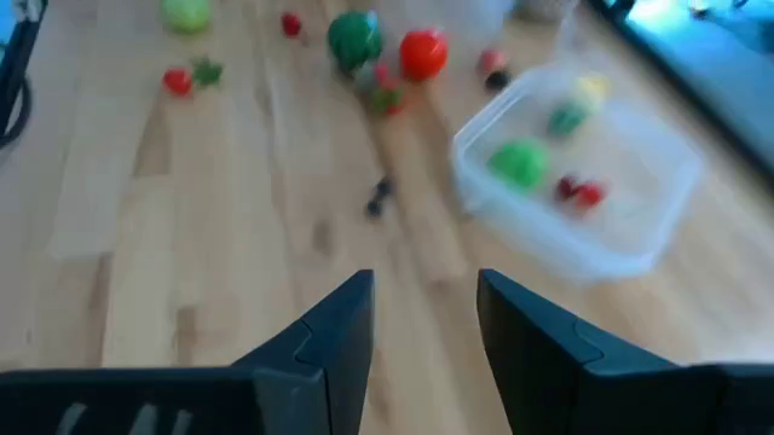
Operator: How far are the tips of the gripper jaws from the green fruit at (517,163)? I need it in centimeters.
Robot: 25.3
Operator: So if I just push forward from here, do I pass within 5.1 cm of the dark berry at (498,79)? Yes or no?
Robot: No.
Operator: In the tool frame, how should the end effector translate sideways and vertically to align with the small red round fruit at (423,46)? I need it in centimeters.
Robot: right 2.4, up 8.3
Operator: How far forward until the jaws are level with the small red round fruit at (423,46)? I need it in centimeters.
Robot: 36.7
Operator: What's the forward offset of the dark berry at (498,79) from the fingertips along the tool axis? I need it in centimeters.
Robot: 38.7
